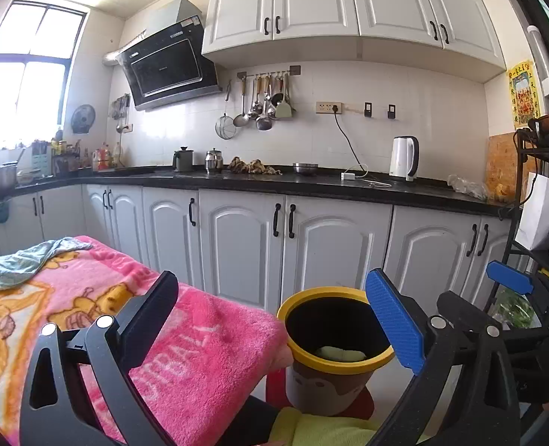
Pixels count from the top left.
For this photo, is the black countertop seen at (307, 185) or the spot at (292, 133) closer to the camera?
The black countertop seen at (307, 185)

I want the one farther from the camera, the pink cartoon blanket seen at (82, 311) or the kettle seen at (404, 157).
The kettle

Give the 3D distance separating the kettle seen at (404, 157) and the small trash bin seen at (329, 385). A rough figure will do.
Roughly 104 centimetres

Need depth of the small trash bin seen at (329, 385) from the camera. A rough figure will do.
Roughly 36 centimetres

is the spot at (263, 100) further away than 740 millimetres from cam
Yes

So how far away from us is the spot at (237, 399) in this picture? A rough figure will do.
Roughly 22 centimetres

